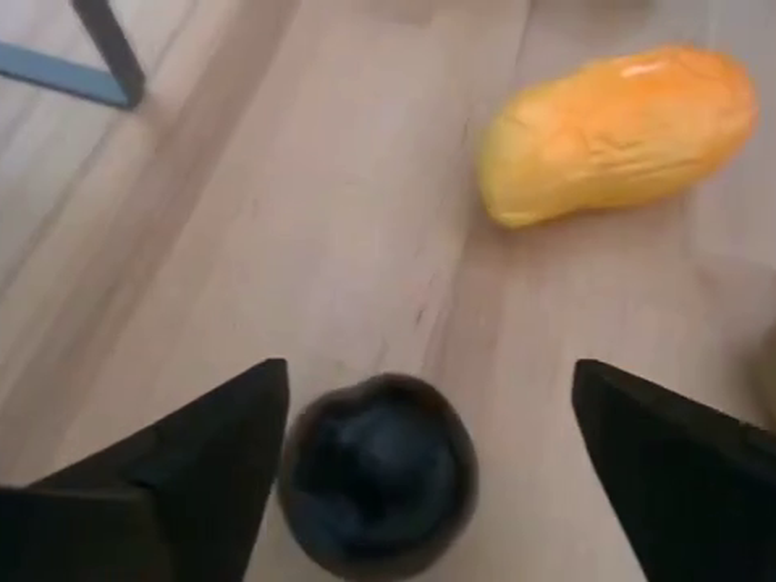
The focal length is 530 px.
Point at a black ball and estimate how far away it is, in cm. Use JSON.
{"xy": [377, 477], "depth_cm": 13.3}
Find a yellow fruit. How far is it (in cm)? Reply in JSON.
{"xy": [611, 136], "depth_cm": 18.6}
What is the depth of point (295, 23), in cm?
26.0
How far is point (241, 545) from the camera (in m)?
0.082
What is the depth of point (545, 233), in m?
0.220
